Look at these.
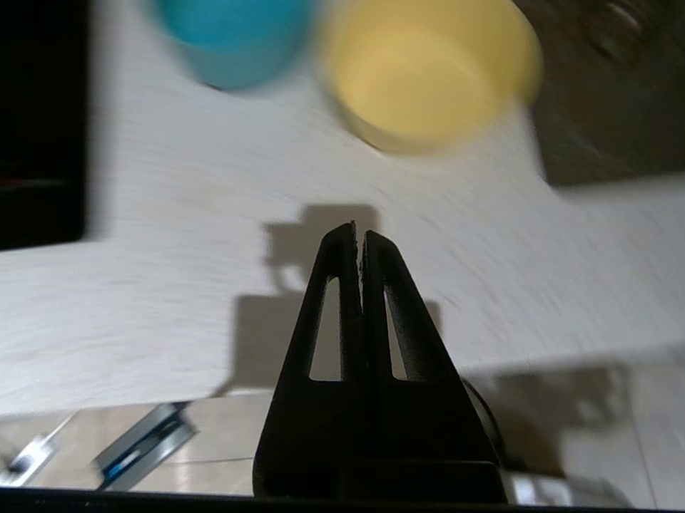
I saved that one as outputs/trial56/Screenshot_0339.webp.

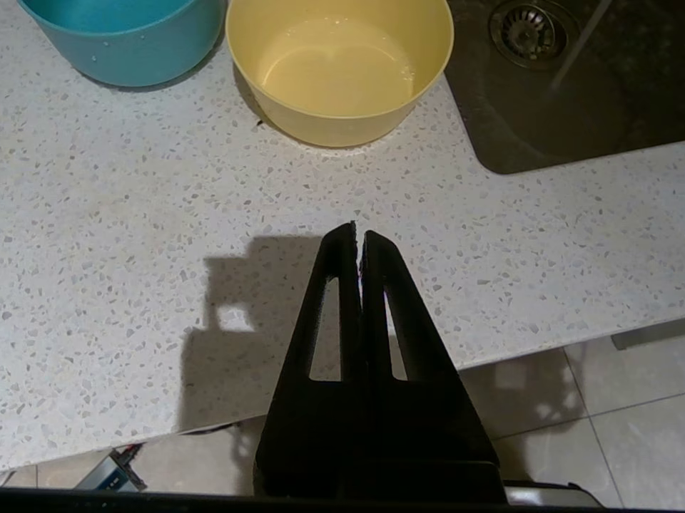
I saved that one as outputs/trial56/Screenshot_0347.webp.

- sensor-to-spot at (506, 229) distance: 10.7 inches
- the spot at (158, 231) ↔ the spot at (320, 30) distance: 6.5 inches
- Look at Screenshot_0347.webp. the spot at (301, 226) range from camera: 10.3 inches
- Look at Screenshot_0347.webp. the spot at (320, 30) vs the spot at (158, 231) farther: the spot at (320, 30)
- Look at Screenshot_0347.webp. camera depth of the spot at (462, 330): 9.9 inches
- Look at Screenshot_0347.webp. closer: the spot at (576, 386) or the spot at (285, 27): the spot at (285, 27)
